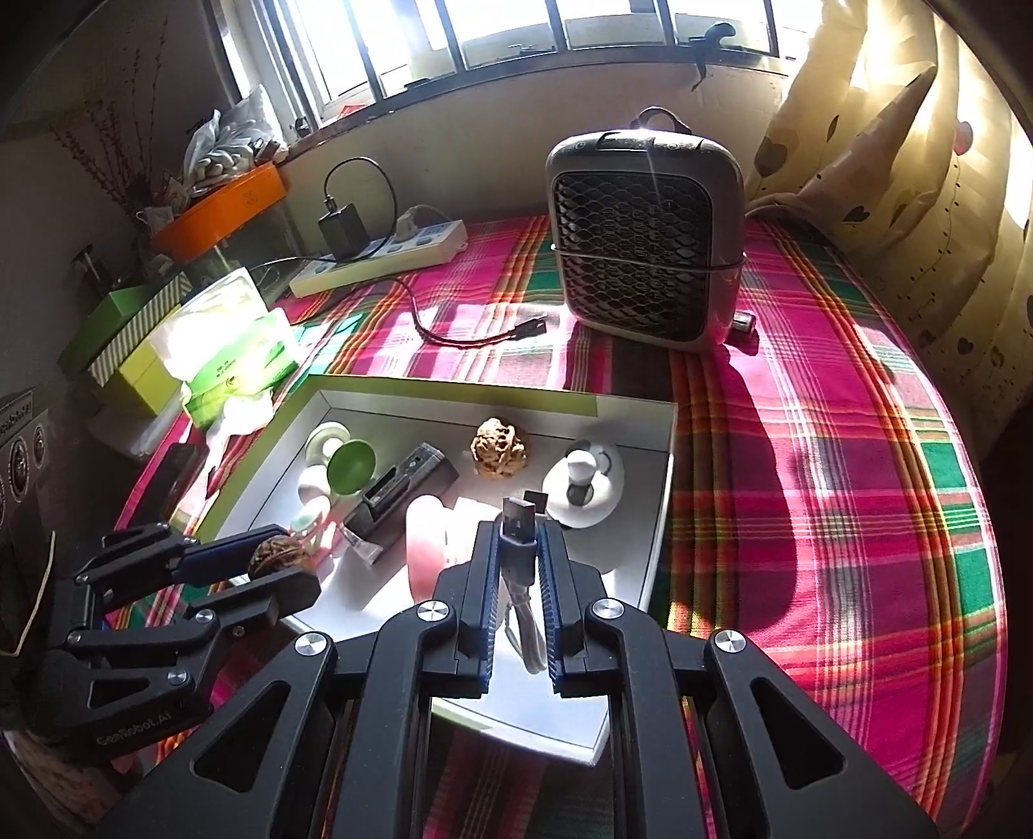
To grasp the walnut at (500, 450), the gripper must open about 0.027 m.
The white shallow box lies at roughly 0.250 m from the camera.
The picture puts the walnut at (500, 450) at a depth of 0.184 m.
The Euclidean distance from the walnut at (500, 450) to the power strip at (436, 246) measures 0.306 m.
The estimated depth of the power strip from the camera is 0.391 m.
